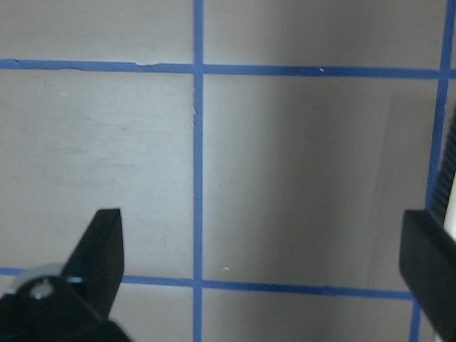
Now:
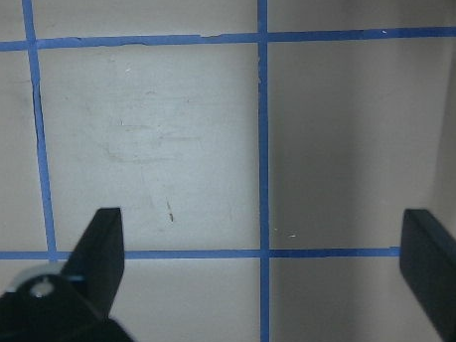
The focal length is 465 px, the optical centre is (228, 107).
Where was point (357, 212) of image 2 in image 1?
[290, 248]
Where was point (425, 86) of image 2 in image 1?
[362, 127]
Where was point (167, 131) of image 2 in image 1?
[102, 157]
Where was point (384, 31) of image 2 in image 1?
[322, 69]
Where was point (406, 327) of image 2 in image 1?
out of view
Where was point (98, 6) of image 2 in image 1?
[36, 30]
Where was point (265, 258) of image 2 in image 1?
[198, 289]
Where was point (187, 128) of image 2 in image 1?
[122, 155]
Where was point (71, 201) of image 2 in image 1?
[8, 219]
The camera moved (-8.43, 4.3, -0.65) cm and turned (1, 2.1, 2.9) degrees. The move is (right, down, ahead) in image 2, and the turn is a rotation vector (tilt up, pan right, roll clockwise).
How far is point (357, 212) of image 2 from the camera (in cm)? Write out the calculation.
Same point in image 1: (290, 248)
Lens distortion: small
Corrected for the turn = (290, 248) rotated by (-1, -2.1, -2.9) degrees = (280, 253)
Disparity in x = 280 − 357 = -77 px
Pixels from centre = 280 − 228 = 52 px
Depth = (focal length × move right − pixels from centre × move ahead) / disparity = (465 × (-8.43) − 52 × (-0.65)) / (-77) = (-3919.95 − (-33.8)) / (-77) = -3886.15 / (-77) = 50.5 cm
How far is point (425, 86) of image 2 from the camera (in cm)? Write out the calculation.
Same point in image 1: (362, 127)
Lens distortion: small
Corrected for the turn = (362, 127) rotated by (-1, -2.1, -2.9) degrees = (345, 129)
Disparity in x = 345 − 425 = -80 px
Pixels from centre = 345 − 228 = 117 px
Depth = (focal length × move right − pixels from centre × move ahead) / disparity = (465 × (-8.43) − 117 × (-0.65)) / (-80) = (-3919.95 − (-76.05)) / (-80) = -3843.9 / (-80) = 48.0 cm
